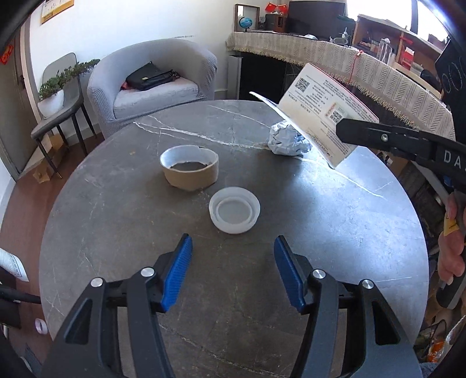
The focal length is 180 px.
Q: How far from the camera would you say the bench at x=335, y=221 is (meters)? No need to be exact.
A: 0.15 meters.
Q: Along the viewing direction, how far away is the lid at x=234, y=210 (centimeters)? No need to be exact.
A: 15 centimeters.
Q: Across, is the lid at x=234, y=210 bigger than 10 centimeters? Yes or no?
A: No.
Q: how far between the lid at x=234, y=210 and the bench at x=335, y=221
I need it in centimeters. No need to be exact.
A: 10 centimeters.
